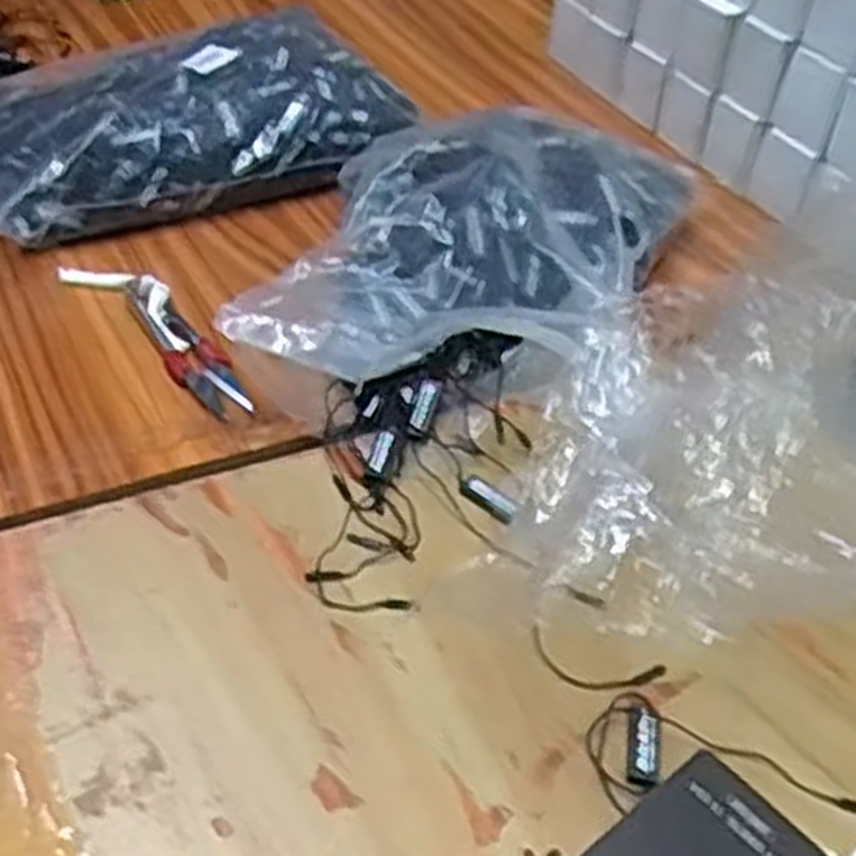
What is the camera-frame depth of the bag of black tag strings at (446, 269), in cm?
51.9
